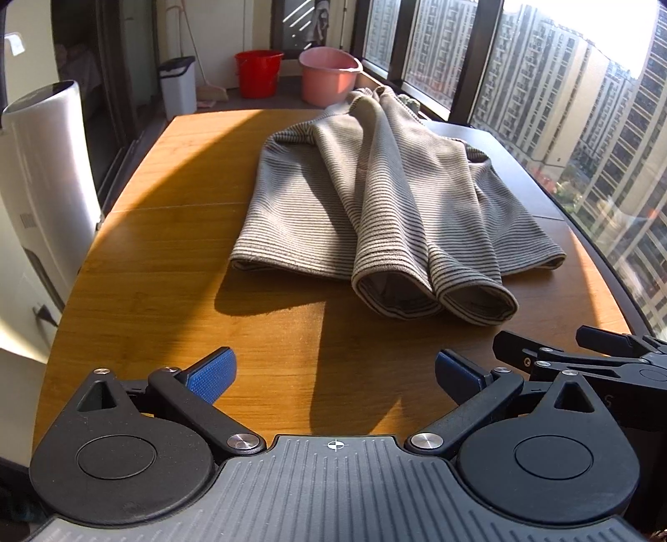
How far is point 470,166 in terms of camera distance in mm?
371

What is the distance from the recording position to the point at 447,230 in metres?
0.285

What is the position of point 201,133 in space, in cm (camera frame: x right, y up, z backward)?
(-20.3, 21.8, -41.0)

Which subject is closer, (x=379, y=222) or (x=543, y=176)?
(x=379, y=222)

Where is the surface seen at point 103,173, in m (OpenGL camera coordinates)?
(-1.098, 0.486, -1.115)

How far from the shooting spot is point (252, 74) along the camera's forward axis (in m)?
1.707

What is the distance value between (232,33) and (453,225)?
7.654 ft

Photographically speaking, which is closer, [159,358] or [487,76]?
[159,358]

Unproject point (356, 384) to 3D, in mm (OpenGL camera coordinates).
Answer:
(15, -73, -198)

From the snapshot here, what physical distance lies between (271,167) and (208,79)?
213.7cm

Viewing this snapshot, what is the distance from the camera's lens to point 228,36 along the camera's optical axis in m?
1.643

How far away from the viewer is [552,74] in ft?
2.420

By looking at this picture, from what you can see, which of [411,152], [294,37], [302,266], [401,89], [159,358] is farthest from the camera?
[294,37]

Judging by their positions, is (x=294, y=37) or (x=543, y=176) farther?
(x=294, y=37)

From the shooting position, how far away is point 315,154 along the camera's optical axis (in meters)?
0.350

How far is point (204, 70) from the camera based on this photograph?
68.24 inches

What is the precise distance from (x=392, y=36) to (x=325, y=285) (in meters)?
2.146

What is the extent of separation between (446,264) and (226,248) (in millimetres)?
185

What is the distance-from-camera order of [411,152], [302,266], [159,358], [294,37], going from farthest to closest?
[294,37] → [411,152] → [302,266] → [159,358]

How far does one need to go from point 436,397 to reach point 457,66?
5.152 feet

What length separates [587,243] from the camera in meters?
0.730

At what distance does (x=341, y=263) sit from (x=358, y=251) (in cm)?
4.4

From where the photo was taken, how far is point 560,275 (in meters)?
0.286
